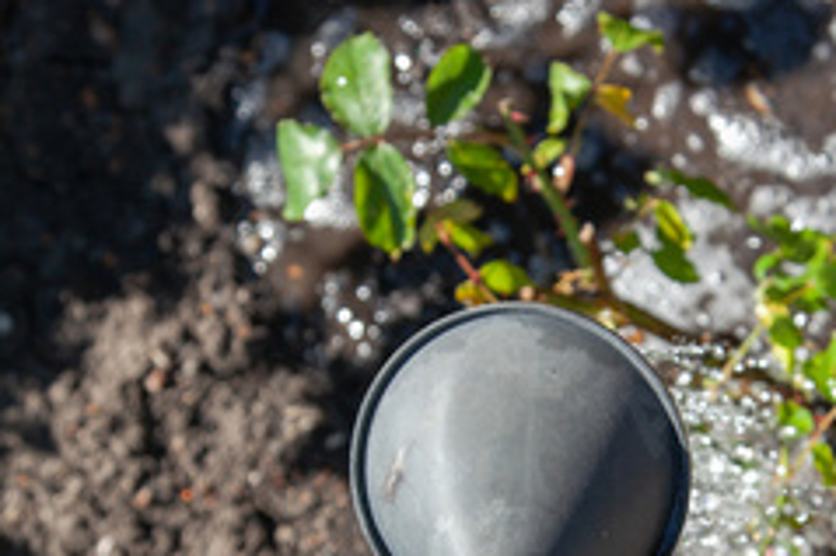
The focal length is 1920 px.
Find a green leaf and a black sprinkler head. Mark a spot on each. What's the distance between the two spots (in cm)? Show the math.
Green leaf: pixel (386, 201), depth ≈ 65.6 cm
Black sprinkler head: pixel (519, 484), depth ≈ 54.9 cm
Gap in the image plane ≈ 11.2 cm
Depth gap = 65.6 - 54.9 = 10.7 cm
Total distance = √(gap in the image plane² + depth gap²) = √(11.2² + 10.7²) = 15.5 cm
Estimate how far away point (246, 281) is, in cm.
85.3
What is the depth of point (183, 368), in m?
0.841
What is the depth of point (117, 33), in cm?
86.4
